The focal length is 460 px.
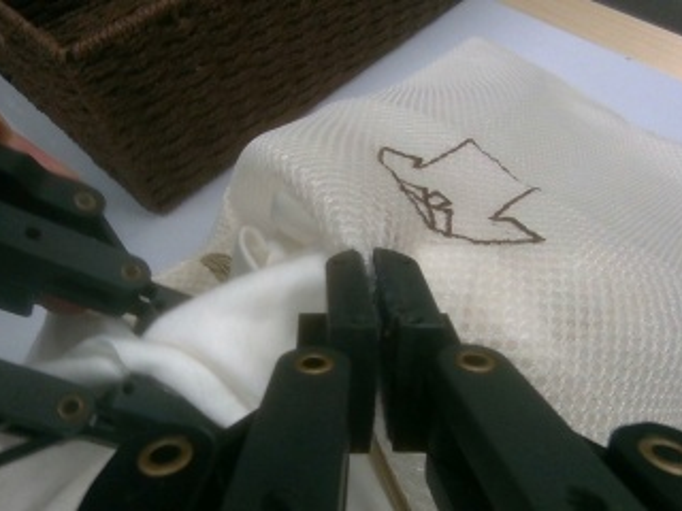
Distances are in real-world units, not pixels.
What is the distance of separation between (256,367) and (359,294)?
1.68 inches

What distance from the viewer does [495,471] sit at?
5.3 centimetres

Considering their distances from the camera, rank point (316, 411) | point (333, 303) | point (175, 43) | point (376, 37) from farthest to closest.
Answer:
point (376, 37), point (175, 43), point (333, 303), point (316, 411)

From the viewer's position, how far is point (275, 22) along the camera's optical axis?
262 mm

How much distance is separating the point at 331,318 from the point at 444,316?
0.067 feet

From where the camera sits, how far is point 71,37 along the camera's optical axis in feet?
1.263

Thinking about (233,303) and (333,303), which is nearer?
(333,303)

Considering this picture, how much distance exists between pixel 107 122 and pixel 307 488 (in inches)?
8.99

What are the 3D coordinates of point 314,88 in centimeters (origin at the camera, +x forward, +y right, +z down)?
(32.0, -1.9, -11.6)

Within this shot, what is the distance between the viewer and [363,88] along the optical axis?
348 mm

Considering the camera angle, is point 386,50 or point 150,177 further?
point 386,50

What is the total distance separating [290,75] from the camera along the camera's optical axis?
0.967 feet

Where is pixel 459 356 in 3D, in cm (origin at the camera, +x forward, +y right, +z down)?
(7.2, 1.8, 1.6)

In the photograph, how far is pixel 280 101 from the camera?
0.302 meters

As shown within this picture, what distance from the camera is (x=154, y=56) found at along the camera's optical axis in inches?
8.73

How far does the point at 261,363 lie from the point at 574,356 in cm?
8.9

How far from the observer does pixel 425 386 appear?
76mm
